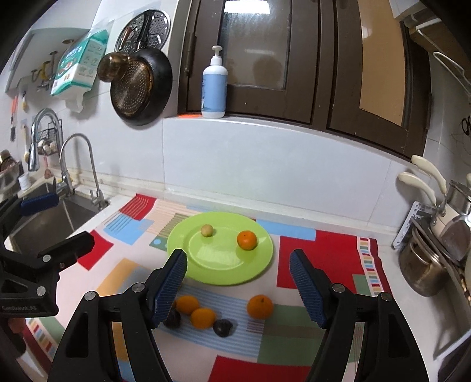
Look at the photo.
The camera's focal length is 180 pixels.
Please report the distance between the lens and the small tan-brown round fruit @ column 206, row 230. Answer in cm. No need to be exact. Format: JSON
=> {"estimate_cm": 39}
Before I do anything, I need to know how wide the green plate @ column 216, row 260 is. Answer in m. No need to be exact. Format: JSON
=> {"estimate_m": 0.22}
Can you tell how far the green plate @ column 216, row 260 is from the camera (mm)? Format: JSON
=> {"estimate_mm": 340}
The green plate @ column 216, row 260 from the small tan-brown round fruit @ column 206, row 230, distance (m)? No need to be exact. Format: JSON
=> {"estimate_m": 0.08}
